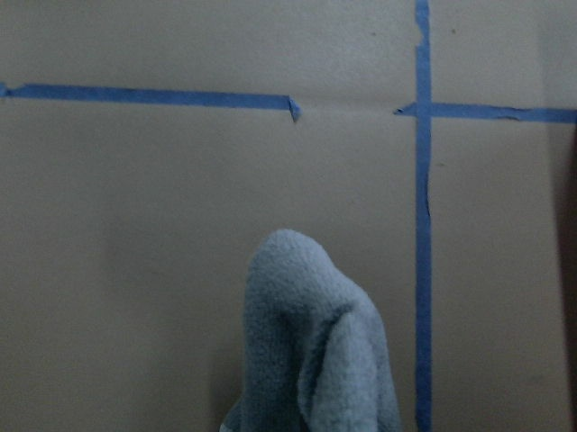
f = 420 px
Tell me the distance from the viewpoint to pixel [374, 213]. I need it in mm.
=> 262
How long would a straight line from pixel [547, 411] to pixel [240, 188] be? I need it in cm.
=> 23
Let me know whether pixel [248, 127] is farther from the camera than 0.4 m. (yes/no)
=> No.
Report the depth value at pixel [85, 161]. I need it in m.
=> 0.26
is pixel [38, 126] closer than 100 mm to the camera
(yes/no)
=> No.
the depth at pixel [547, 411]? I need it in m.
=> 0.25
